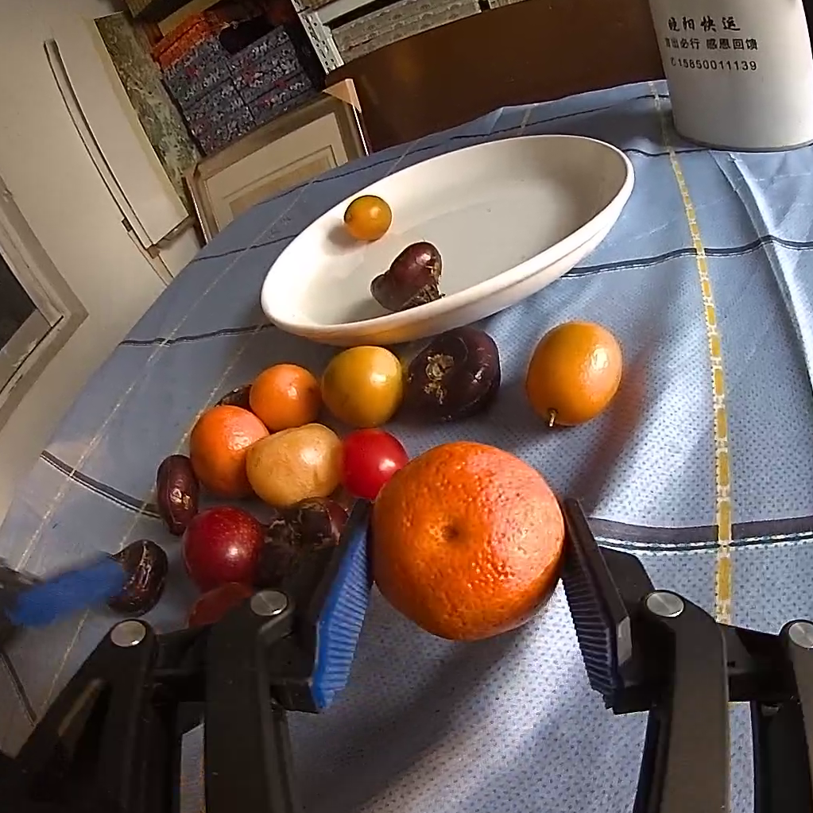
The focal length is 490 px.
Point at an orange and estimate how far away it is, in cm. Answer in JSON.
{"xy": [467, 525], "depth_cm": 9.8}
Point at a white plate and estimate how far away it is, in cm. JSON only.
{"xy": [512, 213], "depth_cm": 33.1}
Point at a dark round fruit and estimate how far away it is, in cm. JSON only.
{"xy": [145, 565], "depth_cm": 18.8}
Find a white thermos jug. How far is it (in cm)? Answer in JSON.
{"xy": [754, 48], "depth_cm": 25.1}
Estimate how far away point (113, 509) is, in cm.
26.1
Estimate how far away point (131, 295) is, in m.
1.193
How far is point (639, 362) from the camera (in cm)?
20.0
